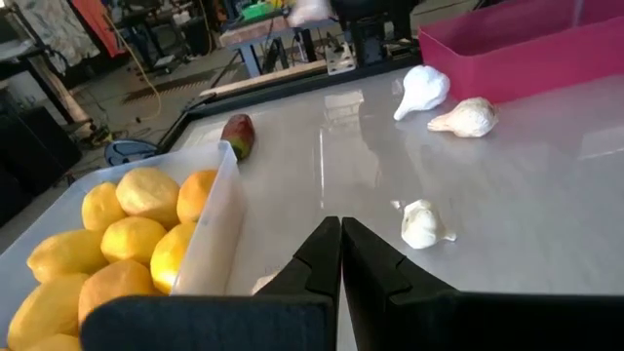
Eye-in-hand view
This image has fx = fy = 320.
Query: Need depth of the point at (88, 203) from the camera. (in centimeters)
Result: About 32.5 cm from the camera.
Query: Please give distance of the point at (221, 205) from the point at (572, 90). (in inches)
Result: About 15.9 in, straight-line.
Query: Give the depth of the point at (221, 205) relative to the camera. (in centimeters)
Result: Maybe 27.8 cm.
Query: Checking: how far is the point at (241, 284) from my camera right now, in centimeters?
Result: It's roughly 25.7 cm from the lens.
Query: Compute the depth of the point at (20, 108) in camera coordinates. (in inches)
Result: Roughly 112.6 in from the viewpoint.
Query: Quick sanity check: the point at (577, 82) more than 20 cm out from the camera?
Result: Yes
